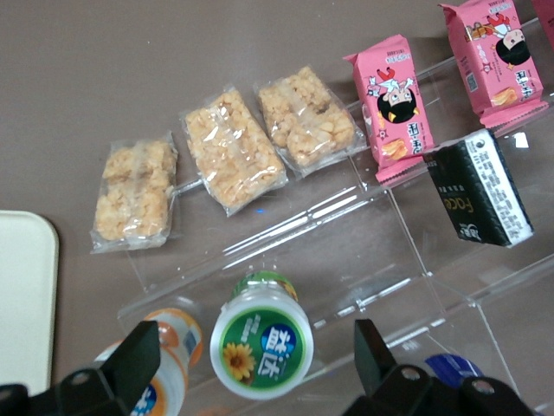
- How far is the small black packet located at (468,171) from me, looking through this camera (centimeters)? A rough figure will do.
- 21 cm
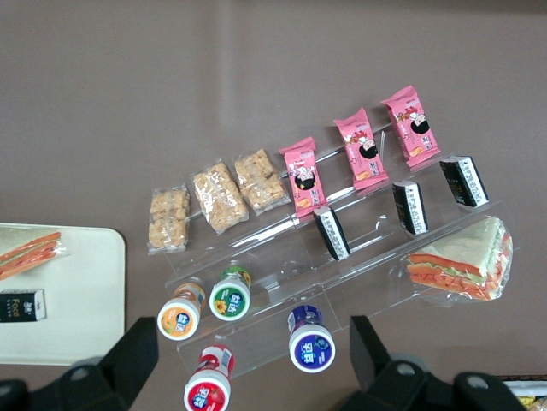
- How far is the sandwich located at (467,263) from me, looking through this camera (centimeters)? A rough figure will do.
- 39 cm
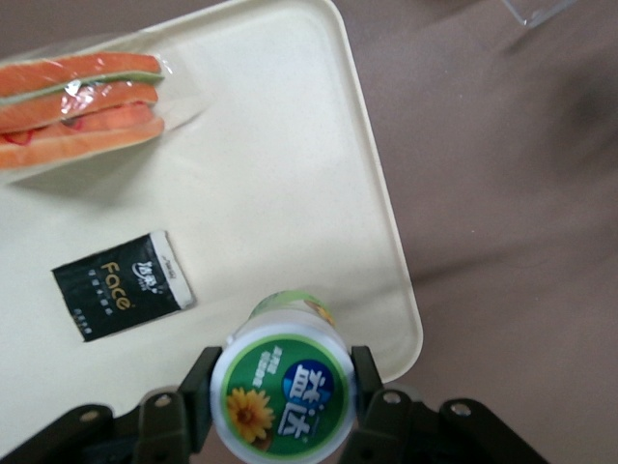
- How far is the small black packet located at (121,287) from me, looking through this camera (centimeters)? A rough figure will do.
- 24 cm
